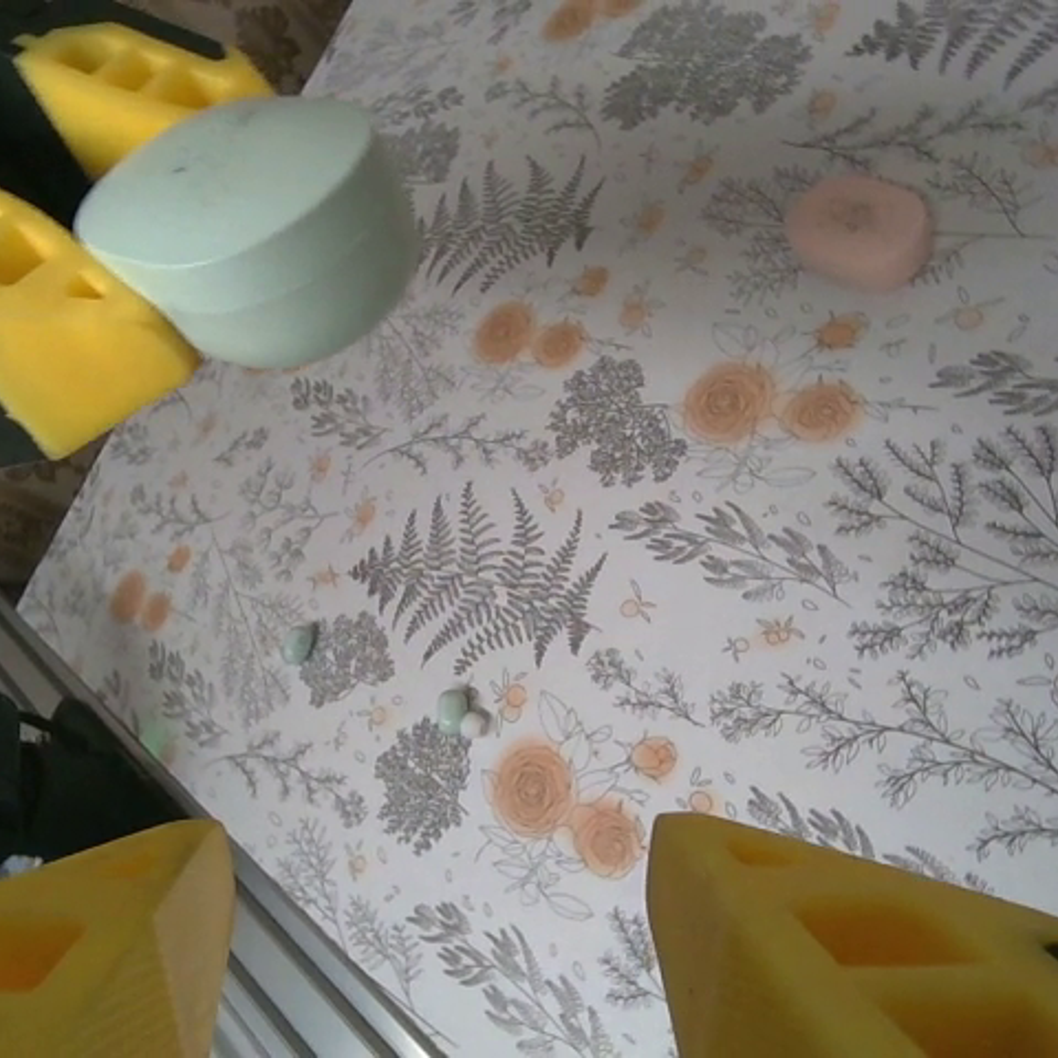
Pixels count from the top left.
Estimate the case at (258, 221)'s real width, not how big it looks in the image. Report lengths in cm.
Best guess: 4.0 cm.

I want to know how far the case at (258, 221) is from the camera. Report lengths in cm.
Roughly 11.4 cm from the viewpoint.

